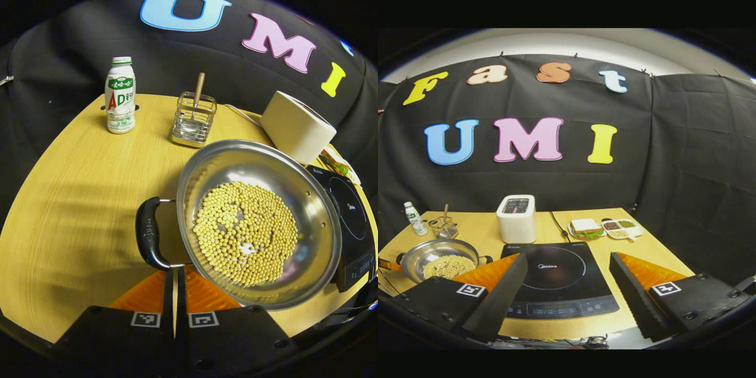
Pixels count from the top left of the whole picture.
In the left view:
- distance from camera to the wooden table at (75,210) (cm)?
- around 20.1 centimetres
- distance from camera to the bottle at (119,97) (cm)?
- around 25.4 centimetres
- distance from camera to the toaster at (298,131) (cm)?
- around 34.6 centimetres
